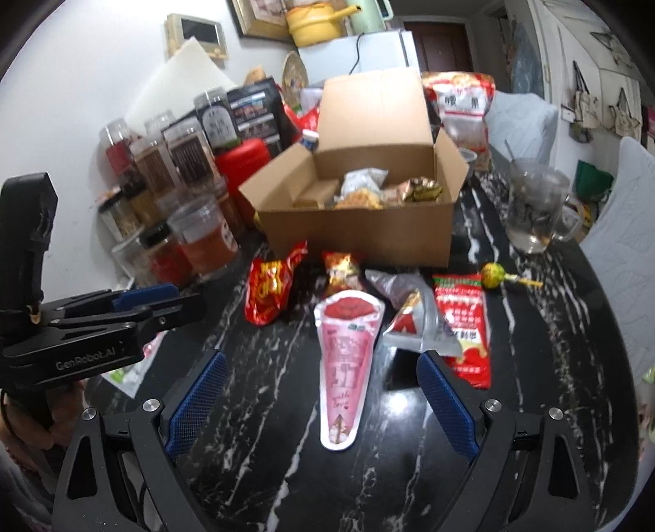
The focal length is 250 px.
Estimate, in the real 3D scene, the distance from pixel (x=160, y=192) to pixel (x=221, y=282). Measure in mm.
Straight line: 182 millimetres.
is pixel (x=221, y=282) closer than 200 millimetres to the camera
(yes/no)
No
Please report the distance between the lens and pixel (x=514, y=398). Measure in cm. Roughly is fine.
I'd say 15 centimetres.
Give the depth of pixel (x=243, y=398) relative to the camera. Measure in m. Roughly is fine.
It's 0.21 metres away.
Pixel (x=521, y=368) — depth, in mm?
Its depth is about 165 millimetres.
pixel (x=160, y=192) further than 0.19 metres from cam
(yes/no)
Yes
